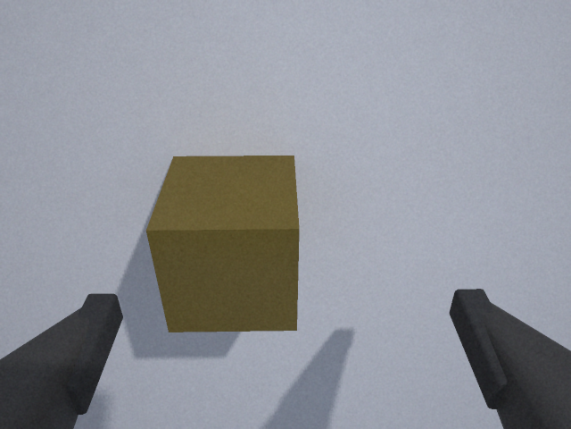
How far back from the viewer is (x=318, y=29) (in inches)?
4.02

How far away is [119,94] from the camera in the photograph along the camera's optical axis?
11.0cm

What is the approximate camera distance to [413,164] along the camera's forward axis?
4.82 inches

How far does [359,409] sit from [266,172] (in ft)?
0.40

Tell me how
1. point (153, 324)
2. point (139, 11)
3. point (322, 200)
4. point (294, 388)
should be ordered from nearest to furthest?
point (139, 11) < point (322, 200) < point (153, 324) < point (294, 388)

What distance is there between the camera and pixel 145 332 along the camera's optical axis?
0.522 feet

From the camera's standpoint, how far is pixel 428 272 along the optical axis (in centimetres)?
14.5

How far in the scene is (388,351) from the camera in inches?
6.60

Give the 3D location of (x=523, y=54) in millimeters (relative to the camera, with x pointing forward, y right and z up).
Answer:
(106, 54, 37)

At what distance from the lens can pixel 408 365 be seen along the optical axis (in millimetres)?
172

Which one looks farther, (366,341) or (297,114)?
(366,341)

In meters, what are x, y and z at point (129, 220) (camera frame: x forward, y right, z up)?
(0.131, -0.044, -0.002)

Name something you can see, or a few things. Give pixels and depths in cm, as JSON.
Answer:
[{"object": "cube", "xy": [227, 244], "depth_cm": 9.7}]

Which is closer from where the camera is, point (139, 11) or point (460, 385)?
point (139, 11)

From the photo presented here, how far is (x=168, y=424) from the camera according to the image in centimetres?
19.3

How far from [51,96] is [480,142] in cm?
10.6

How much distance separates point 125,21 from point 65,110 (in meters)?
0.03

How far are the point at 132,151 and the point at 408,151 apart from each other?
0.07m
